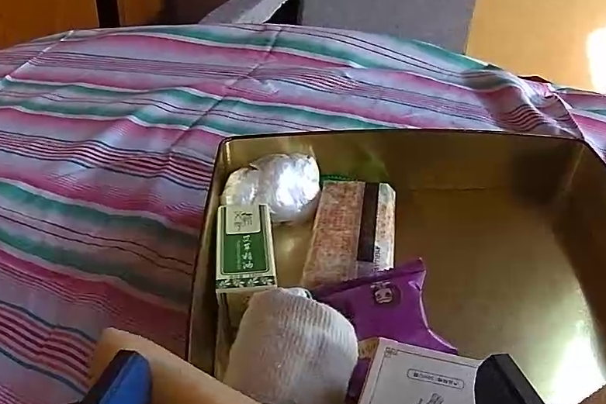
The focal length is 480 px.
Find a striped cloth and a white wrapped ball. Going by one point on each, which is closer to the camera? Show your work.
Striped cloth: at (4, 188), depth ~ 34.0 cm
White wrapped ball: at (287, 184), depth ~ 30.4 cm
Depths: 30.4 < 34.0
Closer to the camera: white wrapped ball
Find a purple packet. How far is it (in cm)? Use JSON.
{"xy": [388, 304], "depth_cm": 22.9}
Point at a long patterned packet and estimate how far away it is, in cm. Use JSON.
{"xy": [351, 226], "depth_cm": 29.1}
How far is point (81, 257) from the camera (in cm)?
29.1
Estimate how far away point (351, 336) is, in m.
0.21
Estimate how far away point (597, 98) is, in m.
0.54
